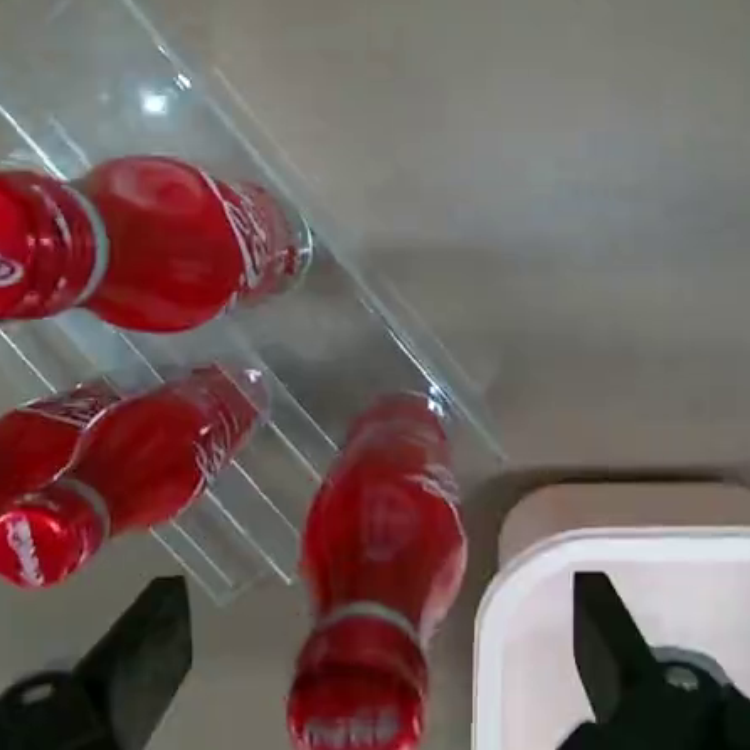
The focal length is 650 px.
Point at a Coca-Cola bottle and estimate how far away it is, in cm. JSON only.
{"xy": [379, 567], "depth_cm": 15.8}
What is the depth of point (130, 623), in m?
0.12
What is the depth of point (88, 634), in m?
0.50
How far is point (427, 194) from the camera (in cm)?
43.1
